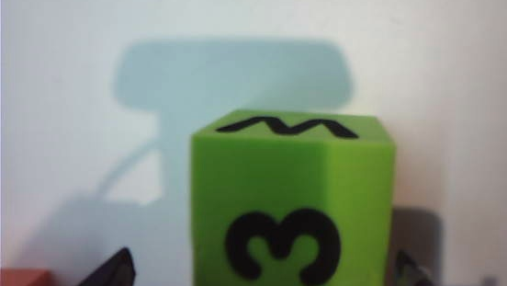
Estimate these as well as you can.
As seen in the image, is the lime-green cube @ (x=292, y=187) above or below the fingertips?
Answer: Above.
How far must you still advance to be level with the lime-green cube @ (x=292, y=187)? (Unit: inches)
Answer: 0.6 inches.
